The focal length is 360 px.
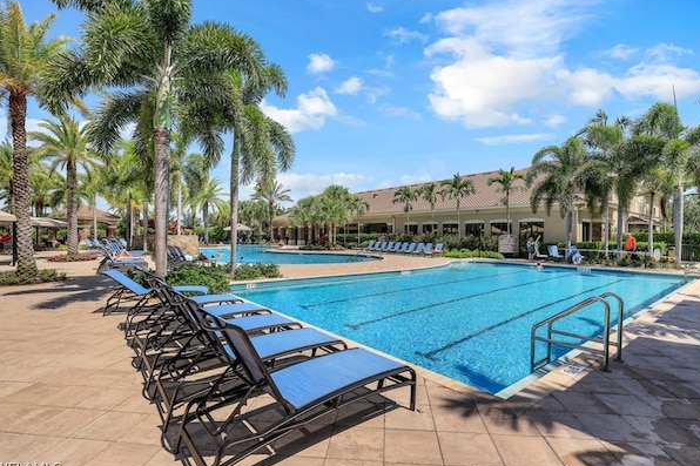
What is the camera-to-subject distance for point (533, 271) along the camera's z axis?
17.8 metres

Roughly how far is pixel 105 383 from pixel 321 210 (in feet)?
96.0

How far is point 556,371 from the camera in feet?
13.6

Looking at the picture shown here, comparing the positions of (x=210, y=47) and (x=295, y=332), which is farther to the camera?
(x=210, y=47)

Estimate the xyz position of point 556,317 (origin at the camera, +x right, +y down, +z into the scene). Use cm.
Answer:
(237, 97, 412)

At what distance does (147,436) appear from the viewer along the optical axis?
2821 millimetres

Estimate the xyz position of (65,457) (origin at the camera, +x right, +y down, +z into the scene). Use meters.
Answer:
(-1.97, 1.56, 2.56)

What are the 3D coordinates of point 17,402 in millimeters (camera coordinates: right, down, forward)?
(-3019, 1535, 3359)

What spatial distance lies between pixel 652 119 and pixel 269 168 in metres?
19.7

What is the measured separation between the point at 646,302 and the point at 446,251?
1609 cm

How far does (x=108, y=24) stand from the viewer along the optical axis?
7564 mm

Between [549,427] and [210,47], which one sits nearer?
[549,427]

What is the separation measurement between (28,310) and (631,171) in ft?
76.0

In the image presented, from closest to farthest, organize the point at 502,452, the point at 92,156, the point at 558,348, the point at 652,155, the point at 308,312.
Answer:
the point at 502,452, the point at 558,348, the point at 308,312, the point at 652,155, the point at 92,156

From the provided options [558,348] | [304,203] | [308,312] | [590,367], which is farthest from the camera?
[304,203]

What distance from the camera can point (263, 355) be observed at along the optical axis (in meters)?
3.49

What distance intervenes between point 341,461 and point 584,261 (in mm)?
21811

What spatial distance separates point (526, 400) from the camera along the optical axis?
3399 mm

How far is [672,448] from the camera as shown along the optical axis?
2.65 meters

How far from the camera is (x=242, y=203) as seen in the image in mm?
54672

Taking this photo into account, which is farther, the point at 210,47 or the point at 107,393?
the point at 210,47

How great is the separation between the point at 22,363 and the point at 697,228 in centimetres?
7189

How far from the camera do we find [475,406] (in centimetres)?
330
